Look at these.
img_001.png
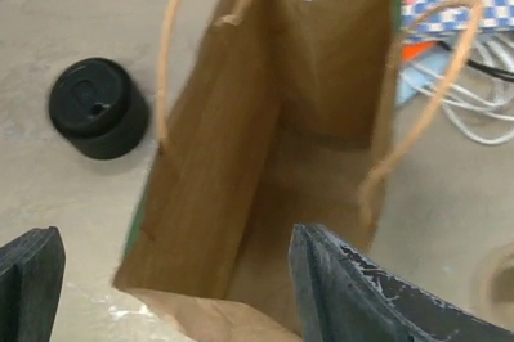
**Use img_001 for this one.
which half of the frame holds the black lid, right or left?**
left

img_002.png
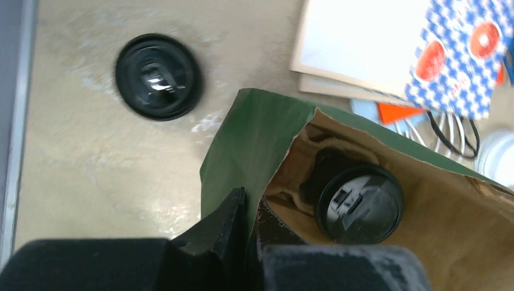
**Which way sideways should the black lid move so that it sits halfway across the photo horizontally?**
right

